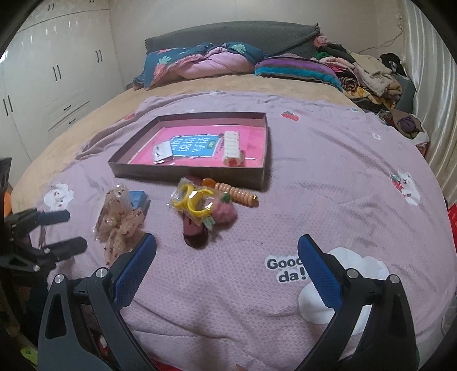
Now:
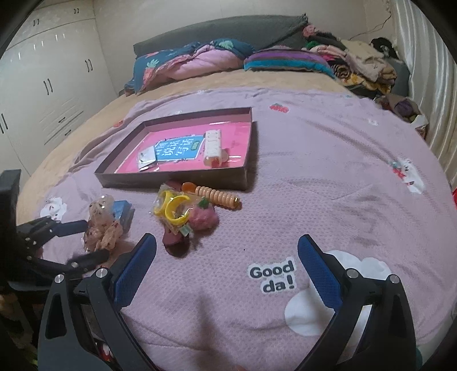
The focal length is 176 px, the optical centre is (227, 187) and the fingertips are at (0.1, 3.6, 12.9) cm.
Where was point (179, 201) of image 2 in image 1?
[201, 195]
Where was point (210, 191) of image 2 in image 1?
[230, 188]
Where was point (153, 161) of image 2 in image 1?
[169, 156]
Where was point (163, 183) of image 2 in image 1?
[184, 177]
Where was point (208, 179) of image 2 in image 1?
[226, 176]
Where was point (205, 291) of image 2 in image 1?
[225, 280]
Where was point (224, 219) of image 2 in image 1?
[242, 215]
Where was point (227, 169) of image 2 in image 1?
[245, 169]
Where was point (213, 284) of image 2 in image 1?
[232, 274]
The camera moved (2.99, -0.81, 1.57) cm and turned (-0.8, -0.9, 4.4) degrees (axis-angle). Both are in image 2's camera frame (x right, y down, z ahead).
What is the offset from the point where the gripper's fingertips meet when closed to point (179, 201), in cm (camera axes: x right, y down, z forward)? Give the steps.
Match in image 1: (201, 195)
Lens distortion: too large to triangulate
Depth by eye ≈ 20.4 cm
Right of the camera ≈ -5.7 cm
Down from the camera ≈ 1.7 cm
Offset = (right, down, depth) − fingertips = (-5.7, 1.7, 20.4) − (0.1, 3.6, 12.9) = (-5.8, -1.9, 7.5) cm
Between the fingers? no
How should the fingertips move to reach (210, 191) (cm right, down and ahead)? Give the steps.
Match in image 1: (230, 188)
Lens distortion: small
Corrected for the turn = (230, 188) rotated by (0.8, 0.9, -4.4) degrees = (233, 185)
Shift in x = 233 − 210 = 23 px
Pixels from centre = 233 − 227 = 6 px
Depth = (focal length × move right − pixels from centre × move ahead) / shift = (176 × 2.99 − 6 × 1.57) / 23 = (526.24 − 9.42) / 23 = 516.82 / 23 = 22.5 cm
Right of the camera = (x − centre x) × depth / focal length = (210 − 227) × 22.5 / 176 = -2.2 cm
Down from the camera = (y − centre y) × depth / focal length = (191 − 187) × 22.5 / 176 = 0.5 cm
Offset = (right, down, depth) − fingertips = (-2.2, 0.5, 22.5) − (0.1, 3.6, 12.9) = (-2.3, -3.1, 9.6) cm
Between the fingers? no
